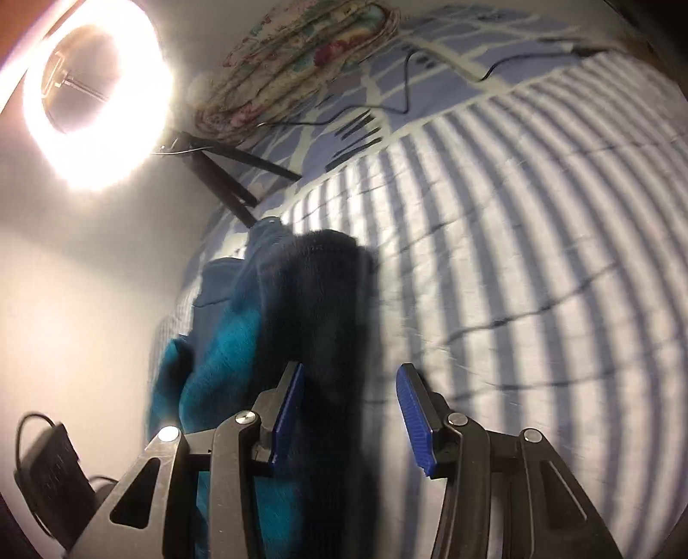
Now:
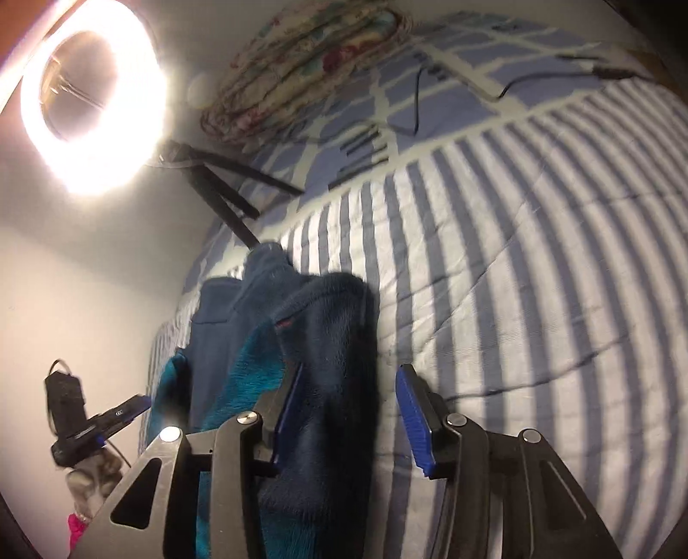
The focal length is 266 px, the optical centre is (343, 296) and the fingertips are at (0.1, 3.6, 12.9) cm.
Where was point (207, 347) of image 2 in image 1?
[209, 328]
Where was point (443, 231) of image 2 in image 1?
[437, 187]
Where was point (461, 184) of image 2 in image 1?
[451, 149]
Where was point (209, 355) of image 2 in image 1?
[211, 336]
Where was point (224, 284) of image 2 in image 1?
[226, 264]
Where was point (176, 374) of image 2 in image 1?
[178, 354]
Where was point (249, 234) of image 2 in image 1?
[249, 216]
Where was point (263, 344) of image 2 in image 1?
[258, 304]
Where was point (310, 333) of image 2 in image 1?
[304, 287]
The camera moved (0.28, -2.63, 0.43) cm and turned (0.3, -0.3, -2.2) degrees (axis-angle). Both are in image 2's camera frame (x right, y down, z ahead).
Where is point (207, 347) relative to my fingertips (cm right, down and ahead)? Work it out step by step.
In image 1: (209, 328)
Lens distortion: too large to triangulate
Depth ≈ 24.0 cm
Right of the camera ≈ -13.7 cm
Down from the camera ≈ 5.1 cm
Offset = (right, down, depth) - fingertips = (-13.7, 5.1, 24.0) - (0.1, 3.6, 12.9) = (-13.8, 1.5, 11.1) cm
Would the fingertips close on that exact spot? no
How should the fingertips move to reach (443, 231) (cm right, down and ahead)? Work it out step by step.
In image 1: (437, 187)
Lens distortion: too large to triangulate
Depth ≈ 14.4 cm
Right of the camera ≈ 5.9 cm
Down from the camera ≈ -3.8 cm
Offset = (right, down, depth) - fingertips = (5.9, -3.8, 14.4) - (0.1, 3.6, 12.9) = (5.8, -7.4, 1.5) cm
Would the fingertips close on that exact spot? no
